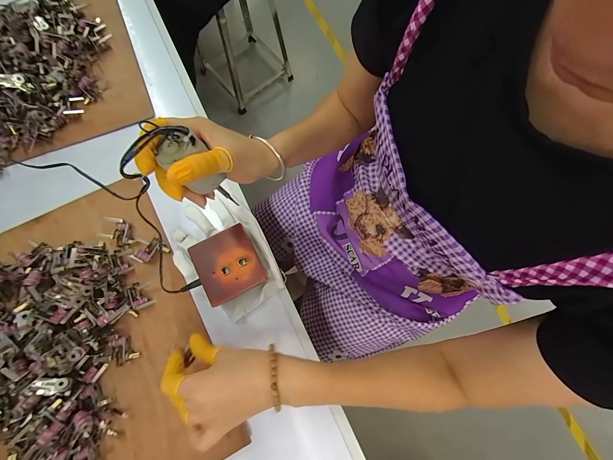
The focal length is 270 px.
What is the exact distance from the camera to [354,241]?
434 mm

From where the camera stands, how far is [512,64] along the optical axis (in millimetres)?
168

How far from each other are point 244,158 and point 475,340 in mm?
324

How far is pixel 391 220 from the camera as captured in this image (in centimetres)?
35.9

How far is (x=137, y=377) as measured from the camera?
33.4cm

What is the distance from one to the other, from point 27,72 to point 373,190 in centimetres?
54.7

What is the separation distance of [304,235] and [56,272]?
368mm

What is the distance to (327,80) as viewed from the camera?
148.9 centimetres

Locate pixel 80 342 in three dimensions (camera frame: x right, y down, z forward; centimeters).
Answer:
(-26.1, 13.0, 30.7)

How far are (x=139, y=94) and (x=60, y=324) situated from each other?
0.346 metres

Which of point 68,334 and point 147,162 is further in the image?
point 68,334

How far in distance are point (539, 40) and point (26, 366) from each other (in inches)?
22.17

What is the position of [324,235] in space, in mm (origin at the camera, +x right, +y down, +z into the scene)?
(32, 9, 477)

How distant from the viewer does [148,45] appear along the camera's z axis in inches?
17.92

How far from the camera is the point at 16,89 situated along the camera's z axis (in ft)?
1.278

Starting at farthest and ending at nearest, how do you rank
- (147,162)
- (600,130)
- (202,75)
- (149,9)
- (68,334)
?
(202,75) > (149,9) > (68,334) > (147,162) > (600,130)

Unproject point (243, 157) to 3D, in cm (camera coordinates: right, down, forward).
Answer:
(-6.0, -7.0, 25.4)

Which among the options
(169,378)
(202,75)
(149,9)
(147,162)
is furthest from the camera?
(202,75)

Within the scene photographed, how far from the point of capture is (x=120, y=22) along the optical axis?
1.468ft

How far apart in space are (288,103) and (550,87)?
1.377m

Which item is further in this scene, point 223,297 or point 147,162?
point 223,297

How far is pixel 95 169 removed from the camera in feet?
1.355

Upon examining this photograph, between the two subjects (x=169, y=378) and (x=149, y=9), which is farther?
(x=149, y=9)
